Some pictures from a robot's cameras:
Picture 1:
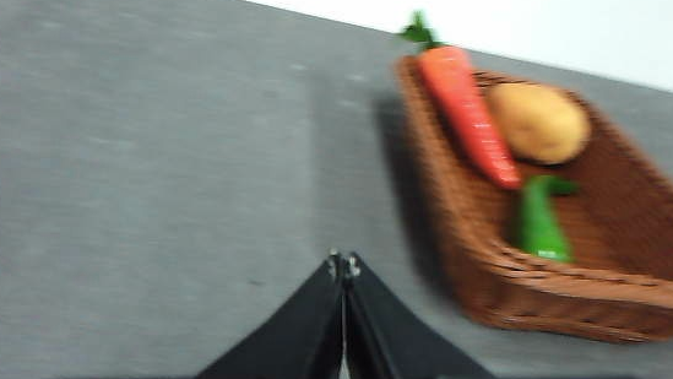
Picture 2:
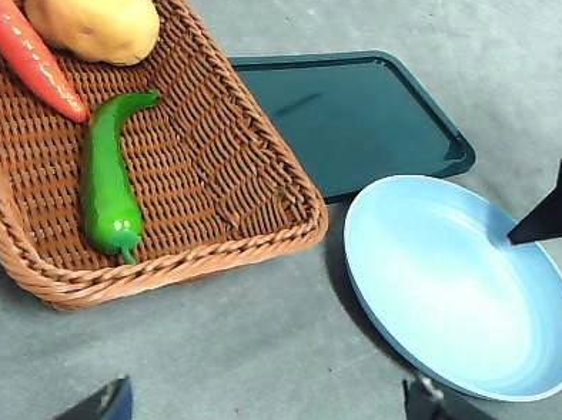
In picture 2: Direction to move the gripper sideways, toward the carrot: left.
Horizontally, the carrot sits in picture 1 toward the right.
